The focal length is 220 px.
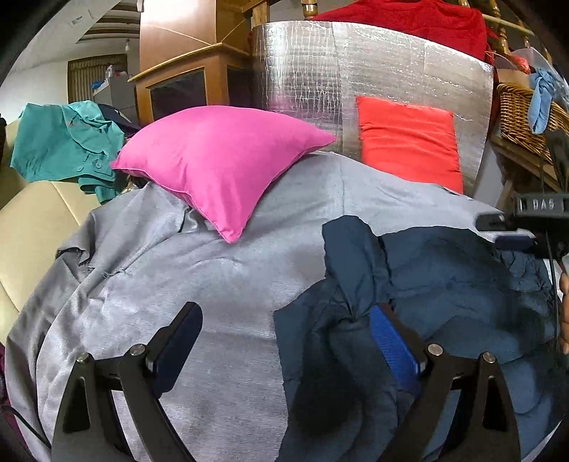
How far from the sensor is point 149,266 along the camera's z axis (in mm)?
304

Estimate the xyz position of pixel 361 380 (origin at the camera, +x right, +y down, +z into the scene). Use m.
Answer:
(0.061, 0.108, 0.139)

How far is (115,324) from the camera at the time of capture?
0.21 m

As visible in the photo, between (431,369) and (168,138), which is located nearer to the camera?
(431,369)

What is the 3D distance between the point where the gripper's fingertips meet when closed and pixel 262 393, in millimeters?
106

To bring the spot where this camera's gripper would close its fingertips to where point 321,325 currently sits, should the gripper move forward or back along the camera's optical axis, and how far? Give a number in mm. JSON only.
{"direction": "forward", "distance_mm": 48}

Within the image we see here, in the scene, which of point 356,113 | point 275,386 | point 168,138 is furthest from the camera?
point 356,113

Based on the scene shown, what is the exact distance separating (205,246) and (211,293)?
0.356 feet

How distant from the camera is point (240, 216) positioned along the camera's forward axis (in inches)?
12.02

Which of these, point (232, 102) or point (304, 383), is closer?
point (304, 383)

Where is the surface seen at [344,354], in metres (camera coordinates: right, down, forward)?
(0.050, 0.092, 0.159)

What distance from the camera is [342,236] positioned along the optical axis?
0.21 meters

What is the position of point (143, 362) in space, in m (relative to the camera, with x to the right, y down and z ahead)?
(-0.052, 0.044, 0.060)

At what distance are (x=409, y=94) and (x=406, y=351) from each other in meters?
0.90

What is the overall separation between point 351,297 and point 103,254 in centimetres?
40.4

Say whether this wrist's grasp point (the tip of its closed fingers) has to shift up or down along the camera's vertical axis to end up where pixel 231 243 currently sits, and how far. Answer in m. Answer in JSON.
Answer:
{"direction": "up", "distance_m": 0.035}

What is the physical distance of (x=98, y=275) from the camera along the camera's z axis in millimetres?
272

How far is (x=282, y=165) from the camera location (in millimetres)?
362

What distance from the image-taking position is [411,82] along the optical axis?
540mm

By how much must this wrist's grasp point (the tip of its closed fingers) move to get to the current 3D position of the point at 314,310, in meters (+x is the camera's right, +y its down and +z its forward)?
(0.029, 0.026, 0.063)

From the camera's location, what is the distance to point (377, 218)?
39.1cm

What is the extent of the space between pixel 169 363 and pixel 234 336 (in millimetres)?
151

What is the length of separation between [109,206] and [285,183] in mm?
379

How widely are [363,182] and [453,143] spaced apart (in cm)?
51.0

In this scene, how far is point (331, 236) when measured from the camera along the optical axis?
0.705 feet

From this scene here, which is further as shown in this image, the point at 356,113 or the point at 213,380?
the point at 356,113

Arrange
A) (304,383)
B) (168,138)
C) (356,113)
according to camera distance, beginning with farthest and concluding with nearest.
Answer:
(356,113)
(168,138)
(304,383)
